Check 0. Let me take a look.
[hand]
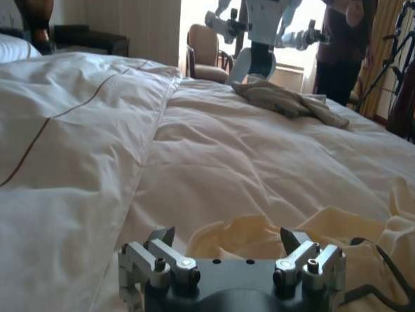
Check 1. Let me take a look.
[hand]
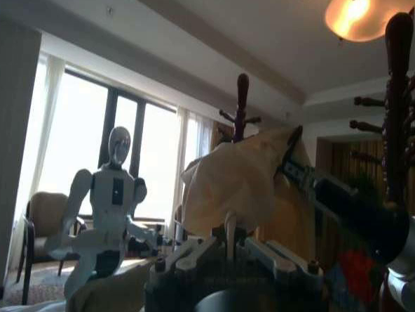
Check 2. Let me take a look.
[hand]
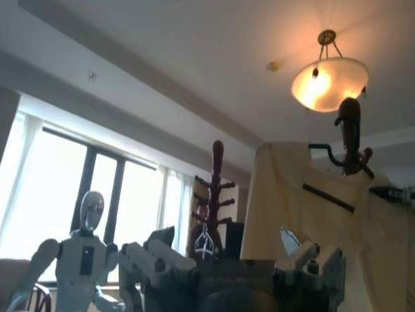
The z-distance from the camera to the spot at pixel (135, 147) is 3.87 m.
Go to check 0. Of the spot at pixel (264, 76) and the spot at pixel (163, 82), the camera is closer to the spot at pixel (163, 82).
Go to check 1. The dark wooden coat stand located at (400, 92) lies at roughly 0.86 m from the camera.
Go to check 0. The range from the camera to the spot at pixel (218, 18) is 1.56 m.
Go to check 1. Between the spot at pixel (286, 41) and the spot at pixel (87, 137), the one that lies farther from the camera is the spot at pixel (87, 137).
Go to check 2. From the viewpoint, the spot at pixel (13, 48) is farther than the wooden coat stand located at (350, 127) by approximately 1.56 m.
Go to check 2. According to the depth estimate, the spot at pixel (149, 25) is 2.17 m from the camera.
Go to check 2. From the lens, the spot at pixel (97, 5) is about 2.05 m away.
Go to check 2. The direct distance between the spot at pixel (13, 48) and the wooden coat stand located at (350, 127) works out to 3.24 m.
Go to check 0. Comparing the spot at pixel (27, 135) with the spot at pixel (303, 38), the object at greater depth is the spot at pixel (303, 38).
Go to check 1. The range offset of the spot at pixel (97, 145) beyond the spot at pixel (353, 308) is 0.79 m.
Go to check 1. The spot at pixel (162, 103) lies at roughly 5.07 m from the camera.
